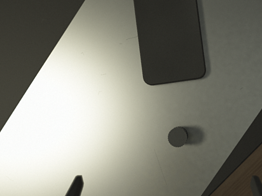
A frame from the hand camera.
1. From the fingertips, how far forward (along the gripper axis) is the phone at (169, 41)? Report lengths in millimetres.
Approx. 238 mm
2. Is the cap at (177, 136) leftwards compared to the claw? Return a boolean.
False
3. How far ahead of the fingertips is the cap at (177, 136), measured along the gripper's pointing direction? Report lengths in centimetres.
Approx. 16.2 cm
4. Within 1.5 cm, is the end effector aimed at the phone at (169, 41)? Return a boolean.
False
